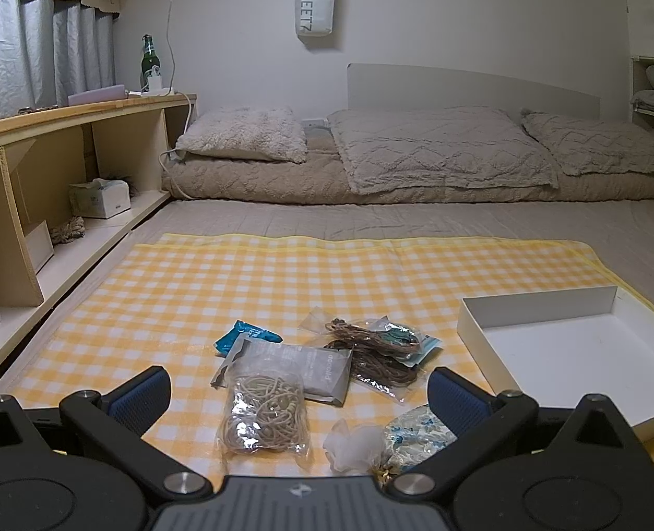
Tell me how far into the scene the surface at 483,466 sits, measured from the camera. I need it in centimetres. 6.8 centimetres
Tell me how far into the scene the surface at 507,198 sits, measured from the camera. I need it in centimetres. 112.1 centimetres
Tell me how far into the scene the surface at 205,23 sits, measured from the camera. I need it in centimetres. 121.0 centimetres
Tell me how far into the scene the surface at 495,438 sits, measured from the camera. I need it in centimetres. 7.4 centimetres
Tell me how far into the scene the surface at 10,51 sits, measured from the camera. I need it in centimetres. 64.5 centimetres
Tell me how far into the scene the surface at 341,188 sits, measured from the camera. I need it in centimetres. 108.7 centimetres
